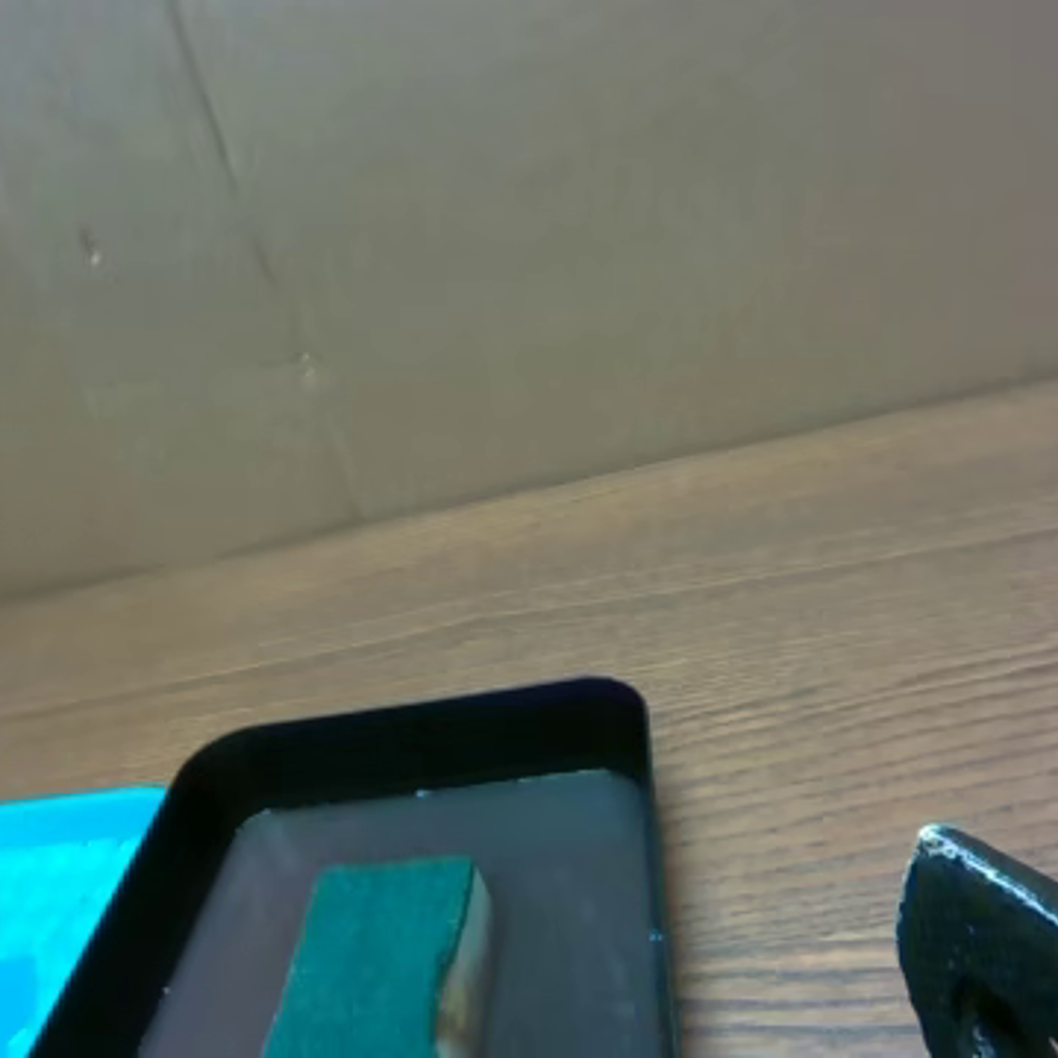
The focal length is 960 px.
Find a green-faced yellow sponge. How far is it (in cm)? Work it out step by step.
Position in the image: (383, 988)
Edge pixels: (295, 958), (486, 958)
Span in pixels = 486 − 295 = 191 px
True span ≈ 5.8 cm
Depth = focal length × true span ÷ span in pixels = 960 × 5.8 ÷ 191 = 29.2 cm
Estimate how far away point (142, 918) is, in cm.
33.5
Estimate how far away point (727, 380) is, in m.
0.60
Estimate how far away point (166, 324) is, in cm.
60.7
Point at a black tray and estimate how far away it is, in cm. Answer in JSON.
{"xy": [559, 839], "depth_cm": 34.7}
